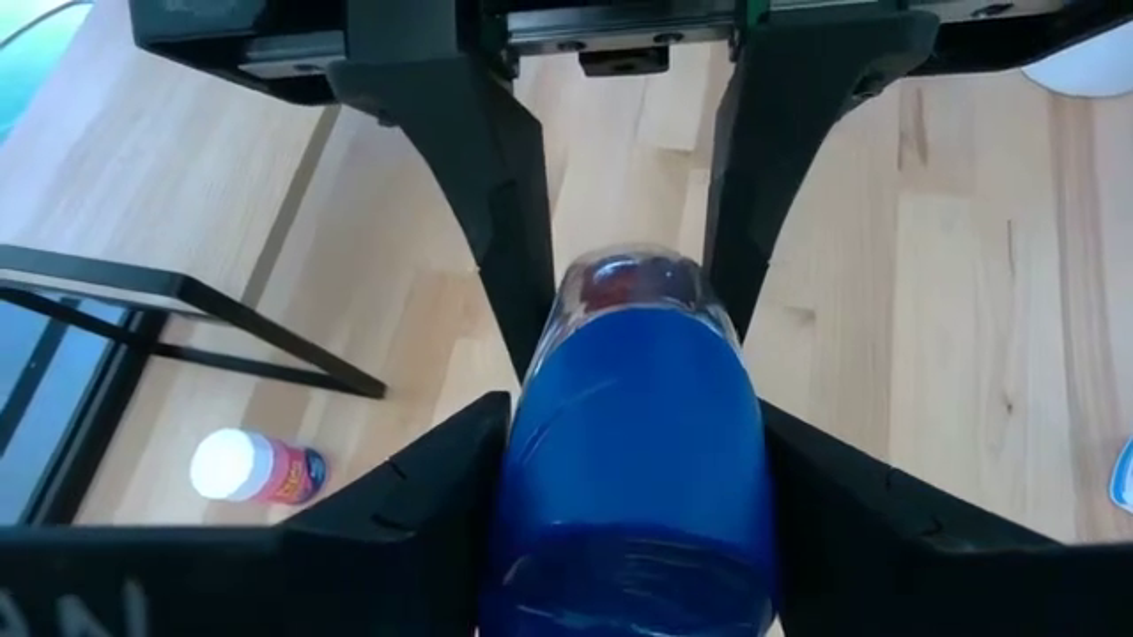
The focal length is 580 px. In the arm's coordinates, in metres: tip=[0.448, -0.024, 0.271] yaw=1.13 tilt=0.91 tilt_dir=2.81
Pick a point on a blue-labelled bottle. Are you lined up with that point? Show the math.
Blue-labelled bottle: at (631, 554)
Spot straight below the gripper: (624, 422)
Gap right in the picture ≈ 0.001 m
Gap up in the picture ≈ -0.028 m
Picture right, in the arm's axes = (cos(yaw), sin(yaw)) = (cos(1.13), sin(1.13)) = (0.427, 0.904)
Picture up, in the arm's axes = (-sin(yaw), cos(yaw)) = (-0.904, 0.427)
Move = gap right × picture right + gap up × picture up = 0.001 × (0.427, 0.904) + (-0.028) × (-0.904, 0.427) = (0.026, -0.011) m
New position = tip + move = (0.448, -0.024) + (0.026, -0.011) = (0.474, -0.035) m
Distance to move = √(0.026² + (-0.011)²) = 0.028 m
Lined up (within 0.02 m)? 0.028 ≥ 0.02, so no
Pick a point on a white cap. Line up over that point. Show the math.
White cap: at (231, 468)
Spot straight below the gripper: (624, 422)
Gap right in the picture ≈ -0.223 m
Gap up in the picture ≈ 0.056 m (measured in the arm's xy plane; from this camera angle, the point appears below the landing spot)
Picture right, in the arm's axes = (cos(yaw), sin(yaw)) = (cos(1.13), sin(1.13)) = (0.427, 0.904)
Picture up, in the arm's axes = (-sin(yaw), cos(yaw)) = (-0.904, 0.427)
Move = gap right × picture right + gap up × picture up = -0.223 × (0.427, 0.904) + 0.056 × (-0.904, 0.427) = (-0.146, -0.178) m
New position = tip + move = (0.448, -0.024) + (-0.146, -0.178) = (0.302, -0.202) m
Distance to move = √((-0.146)² + (-0.178)²) = 0.230 m
Lined up to begin with (within 0.02 m)? 0.230 ≥ 0.02, so no
